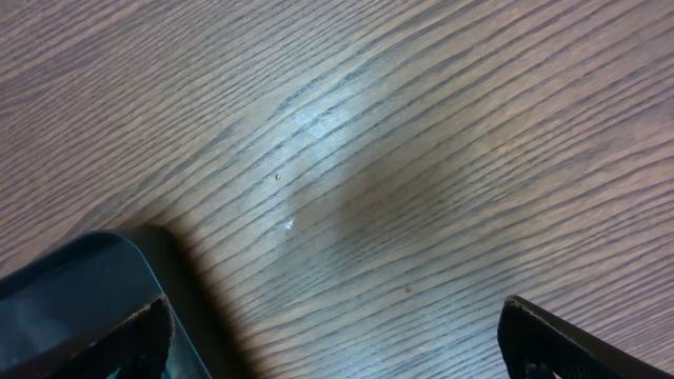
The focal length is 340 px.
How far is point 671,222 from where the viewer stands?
20.2 centimetres

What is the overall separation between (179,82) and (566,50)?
0.753ft

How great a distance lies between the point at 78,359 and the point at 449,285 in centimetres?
19.7

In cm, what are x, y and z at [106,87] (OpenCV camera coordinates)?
(-14.4, -6.3, 21.5)

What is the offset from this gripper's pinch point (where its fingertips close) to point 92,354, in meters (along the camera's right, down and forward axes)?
(-0.047, -0.003, -0.029)

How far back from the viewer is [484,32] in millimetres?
195

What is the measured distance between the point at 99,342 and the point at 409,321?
0.621 feet

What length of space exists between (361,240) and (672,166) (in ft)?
0.61

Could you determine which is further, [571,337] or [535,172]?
[535,172]

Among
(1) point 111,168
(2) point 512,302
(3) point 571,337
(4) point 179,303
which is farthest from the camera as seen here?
(1) point 111,168

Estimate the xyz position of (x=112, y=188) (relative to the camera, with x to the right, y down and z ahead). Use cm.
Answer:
(-14.6, 0.1, 22.3)

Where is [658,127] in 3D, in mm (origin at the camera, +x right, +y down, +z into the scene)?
(187, -35, 195)

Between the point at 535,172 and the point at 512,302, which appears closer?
the point at 512,302

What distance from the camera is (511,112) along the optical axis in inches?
7.86

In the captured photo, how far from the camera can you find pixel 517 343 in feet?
0.28

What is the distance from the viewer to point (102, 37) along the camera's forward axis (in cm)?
21.0

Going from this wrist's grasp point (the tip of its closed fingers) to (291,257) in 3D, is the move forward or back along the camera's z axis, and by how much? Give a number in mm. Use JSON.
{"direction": "forward", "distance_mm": 126}

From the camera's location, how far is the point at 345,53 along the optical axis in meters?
0.20

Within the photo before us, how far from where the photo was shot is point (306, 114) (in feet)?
0.68

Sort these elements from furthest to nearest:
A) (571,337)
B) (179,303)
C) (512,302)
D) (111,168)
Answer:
(111,168) > (179,303) > (512,302) > (571,337)

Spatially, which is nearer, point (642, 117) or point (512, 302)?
point (512, 302)

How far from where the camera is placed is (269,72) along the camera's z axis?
20.6 centimetres

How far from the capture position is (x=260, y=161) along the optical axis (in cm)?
21.4

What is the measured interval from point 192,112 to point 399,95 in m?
0.13

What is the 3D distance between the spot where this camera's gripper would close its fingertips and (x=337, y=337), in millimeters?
146

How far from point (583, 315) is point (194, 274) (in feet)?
0.82

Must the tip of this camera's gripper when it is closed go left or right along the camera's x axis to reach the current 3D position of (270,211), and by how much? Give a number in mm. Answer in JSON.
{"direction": "left", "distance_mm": 40}
